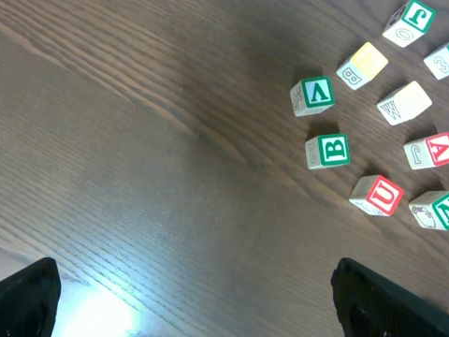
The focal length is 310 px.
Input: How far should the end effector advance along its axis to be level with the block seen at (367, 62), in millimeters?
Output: 253 millimeters
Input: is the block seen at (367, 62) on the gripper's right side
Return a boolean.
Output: True
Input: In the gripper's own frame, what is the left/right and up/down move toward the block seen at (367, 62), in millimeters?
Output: 177 millimeters right and 35 millimeters up
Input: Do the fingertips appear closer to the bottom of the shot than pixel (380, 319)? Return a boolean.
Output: False
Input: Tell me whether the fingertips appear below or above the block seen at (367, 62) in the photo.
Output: Below
